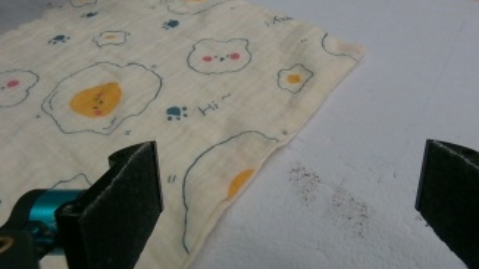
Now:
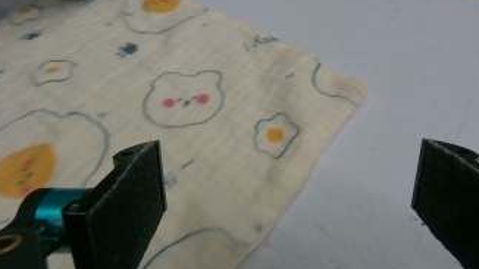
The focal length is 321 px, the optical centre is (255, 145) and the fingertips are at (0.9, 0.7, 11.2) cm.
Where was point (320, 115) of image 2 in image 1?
[328, 65]
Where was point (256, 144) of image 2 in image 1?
[279, 84]
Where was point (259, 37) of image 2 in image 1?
[277, 17]
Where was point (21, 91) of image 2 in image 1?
[87, 50]
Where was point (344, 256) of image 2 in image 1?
[350, 154]
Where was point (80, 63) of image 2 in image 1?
[132, 33]
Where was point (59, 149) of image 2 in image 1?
[123, 86]
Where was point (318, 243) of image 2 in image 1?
[330, 146]
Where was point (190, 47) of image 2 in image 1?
[221, 23]
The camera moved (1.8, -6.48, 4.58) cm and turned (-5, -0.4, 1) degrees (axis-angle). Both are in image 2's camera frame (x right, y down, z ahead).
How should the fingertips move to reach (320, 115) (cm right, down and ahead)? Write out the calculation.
Same point in image 1: (328, 65)
Lens distortion: small
Without the rotation = (328, 65) rotated by (5, 0.4, -1) degrees = (331, 33)
Shift in y = 33 − 115 = -82 px
Pixels from centre = 33 − 145 = -112 px
Depth = (focal length × move down − pixels from centre × move ahead) ÷ shift = (321 × (-6.48) − (-112) × 4.58) ÷ (-82) = (-2080.08 − (-512.96)) ÷ (-82) = -1567.12 ÷ (-82) = 19.1 cm
Right of the camera = (x − centre x) × depth ÷ focal length = (320 − 255) × 19.1 ÷ 321 = 3.9 cm
Down from the camera = (y − centre y) × depth ÷ focal length = (115 − 145) × 19.1 ÷ 321 = -1.8 cm
From the fingertips = (right, down, depth) − fingertips = (3.9, -1.8, 19.1) − (0.9, 0.7, 11.2) = (3.0, -2.5, 7.9) cm
Between the fingers? no
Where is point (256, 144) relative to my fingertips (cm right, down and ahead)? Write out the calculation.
Same point in image 1: (279, 84)
Lens distortion: small
Without the rotation = (279, 84) rotated by (5, 0.4, -1) degrees = (280, 54)
Shift in y = 54 − 144 = -90 px
Pixels from centre = 54 − 145 = -91 px
Depth = (focal length × move down − pixels from centre × move ahead) ÷ shift = (321 × (-6.48) − (-91) × 4.58) ÷ (-90) = (-2080.08 − (-416.78)) ÷ (-90) = -1663.3 ÷ (-90) = 18.5 cm
Right of the camera = (x − centre x) × depth ÷ focal length = (256 − 255) × 18.5 ÷ 321 = 0.1 cm
Down from the camera = (y − centre y) × depth ÷ focal length = (144 − 145) × 18.5 ÷ 321 = -0.1 cm
From the fingertips = (right, down, depth) − fingertips = (0.1, -0.1, 18.5) − (0.9, 0.7, 11.2) = (-0.8, -0.8, 7.3) cm
Between the fingers? no
